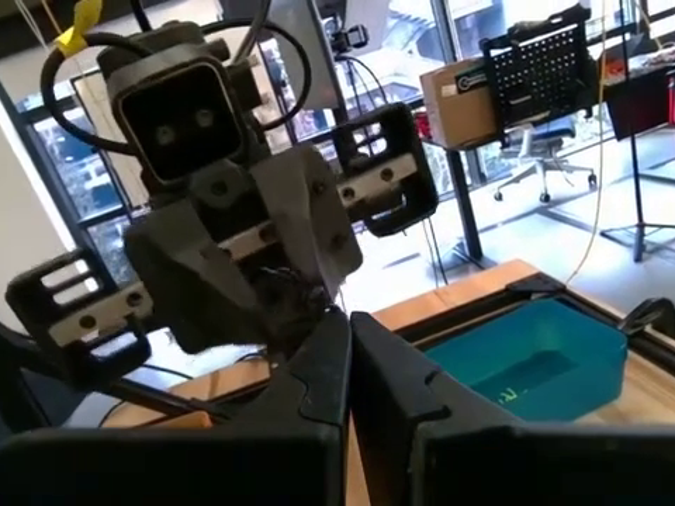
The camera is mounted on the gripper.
The depth of point x=210, y=307 is 0.2 m.
Point x=428, y=260 is at a depth of 3.0 m.
The direct distance between point x=210, y=307 and point x=481, y=226 works out to 3.3 m.
Along the camera's viewing axis, point x=436, y=255 is 3.0 m out.
